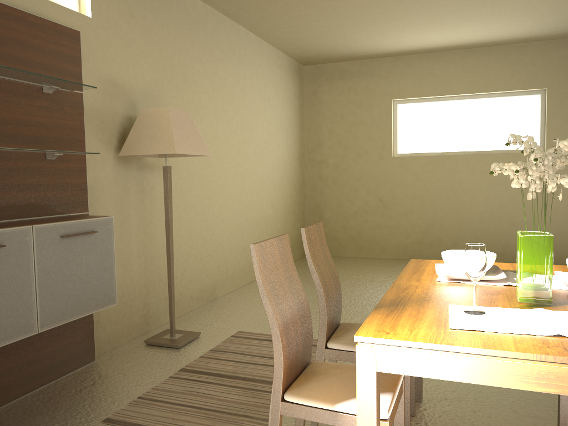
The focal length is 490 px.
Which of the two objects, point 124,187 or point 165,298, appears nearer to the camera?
point 124,187

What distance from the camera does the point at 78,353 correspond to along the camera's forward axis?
10.8 ft

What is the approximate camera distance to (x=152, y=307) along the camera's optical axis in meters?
4.12

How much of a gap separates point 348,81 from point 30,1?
17.1 ft

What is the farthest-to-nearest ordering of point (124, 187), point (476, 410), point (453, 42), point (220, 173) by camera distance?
point (453, 42) → point (220, 173) → point (124, 187) → point (476, 410)

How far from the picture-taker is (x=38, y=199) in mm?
2981

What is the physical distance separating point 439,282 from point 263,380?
141cm

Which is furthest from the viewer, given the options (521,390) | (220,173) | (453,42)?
(453,42)

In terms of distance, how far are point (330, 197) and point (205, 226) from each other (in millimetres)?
3190

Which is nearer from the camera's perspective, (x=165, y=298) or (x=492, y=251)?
(x=165, y=298)

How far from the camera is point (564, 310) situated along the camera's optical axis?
65.9 inches

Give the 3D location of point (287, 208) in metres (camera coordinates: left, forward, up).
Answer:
(-0.05, 7.08, 0.07)

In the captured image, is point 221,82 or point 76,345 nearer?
point 76,345

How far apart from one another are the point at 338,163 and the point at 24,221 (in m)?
5.40

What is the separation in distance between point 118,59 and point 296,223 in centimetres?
422

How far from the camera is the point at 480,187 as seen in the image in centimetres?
690

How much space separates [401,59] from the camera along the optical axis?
7159mm

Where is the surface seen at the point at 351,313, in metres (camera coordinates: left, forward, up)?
(-0.62, 4.52, -0.93)

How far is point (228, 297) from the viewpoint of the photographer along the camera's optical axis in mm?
5219

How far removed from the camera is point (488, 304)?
5.78ft

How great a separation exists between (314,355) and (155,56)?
2.73 meters

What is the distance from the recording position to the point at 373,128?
7.38 metres

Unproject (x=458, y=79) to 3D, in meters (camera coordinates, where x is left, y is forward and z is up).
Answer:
(-2.45, 6.90, 1.87)
